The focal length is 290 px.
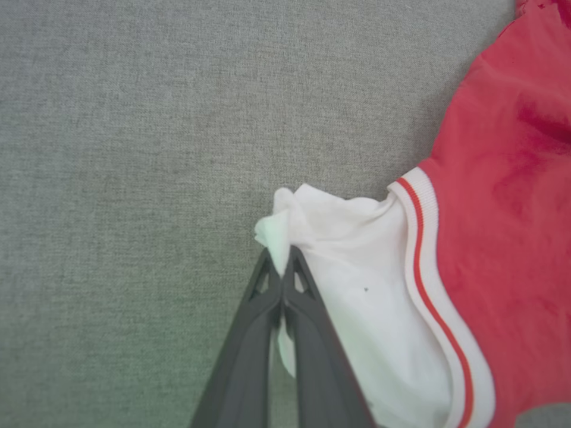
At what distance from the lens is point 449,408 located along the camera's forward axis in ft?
0.41

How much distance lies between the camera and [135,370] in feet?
0.42

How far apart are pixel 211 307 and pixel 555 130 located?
0.749ft

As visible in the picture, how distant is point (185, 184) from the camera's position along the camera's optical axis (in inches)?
5.74

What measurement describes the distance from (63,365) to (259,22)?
20.2 cm

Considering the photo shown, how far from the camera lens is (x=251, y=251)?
0.14 m

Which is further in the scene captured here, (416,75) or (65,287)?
(416,75)

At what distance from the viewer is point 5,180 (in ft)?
0.43

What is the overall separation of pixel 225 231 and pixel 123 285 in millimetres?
51

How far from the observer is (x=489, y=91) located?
6.80 inches

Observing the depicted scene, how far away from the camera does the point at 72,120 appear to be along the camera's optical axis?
0.14 metres

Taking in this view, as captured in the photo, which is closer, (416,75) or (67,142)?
(67,142)

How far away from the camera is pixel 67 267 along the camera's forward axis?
0.428ft

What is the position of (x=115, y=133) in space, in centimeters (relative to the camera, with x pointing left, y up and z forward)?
(8.4, 4.0, 14.2)

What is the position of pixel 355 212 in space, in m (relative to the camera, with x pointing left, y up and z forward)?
(-0.032, 0.001, 0.133)

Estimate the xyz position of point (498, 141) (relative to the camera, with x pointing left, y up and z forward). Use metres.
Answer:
(-0.126, 0.043, 0.170)

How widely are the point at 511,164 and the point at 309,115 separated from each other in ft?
0.41

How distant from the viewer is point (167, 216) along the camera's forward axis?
0.14 meters

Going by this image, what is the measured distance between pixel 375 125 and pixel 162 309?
15.1 centimetres

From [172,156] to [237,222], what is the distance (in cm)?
4.7
